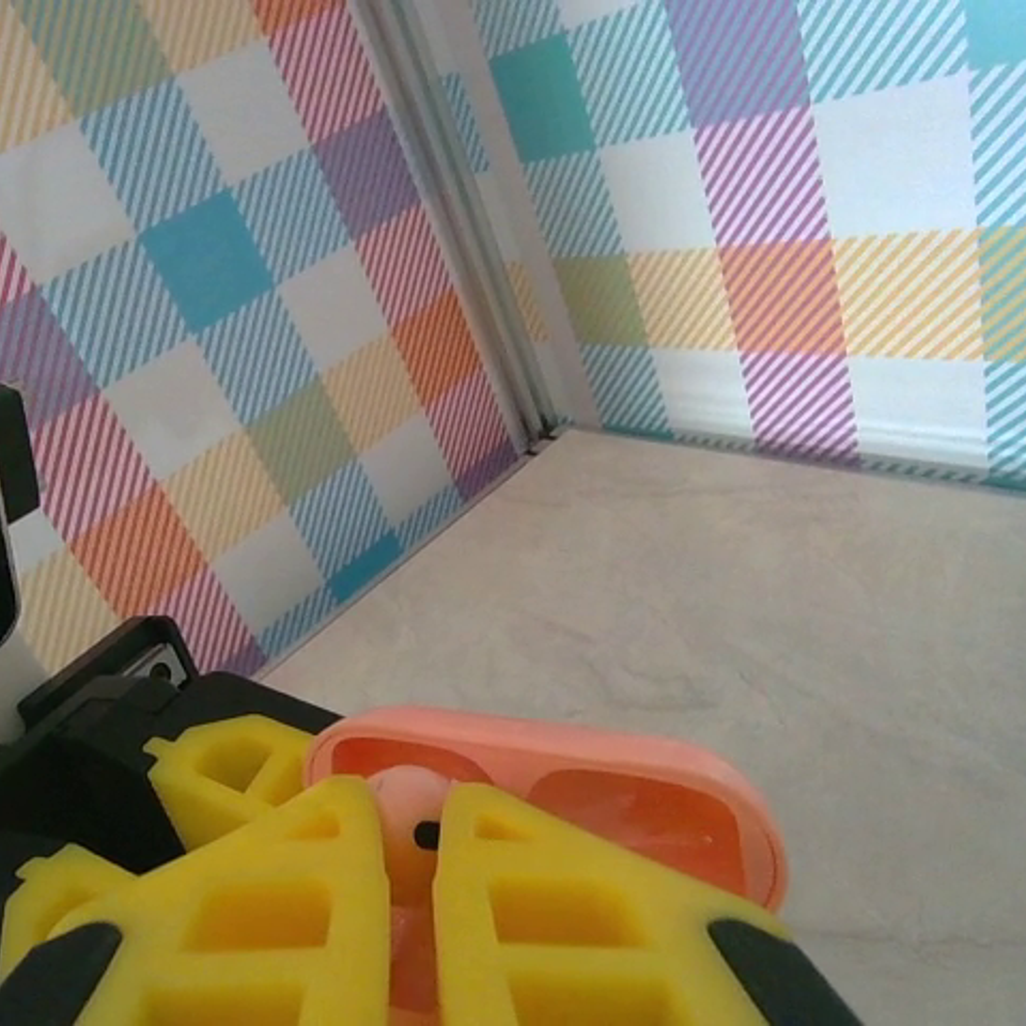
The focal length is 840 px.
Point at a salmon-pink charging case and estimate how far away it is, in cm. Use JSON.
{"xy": [657, 796], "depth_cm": 9.7}
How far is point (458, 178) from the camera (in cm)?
77.5
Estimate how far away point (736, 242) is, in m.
0.615
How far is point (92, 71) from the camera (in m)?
0.604
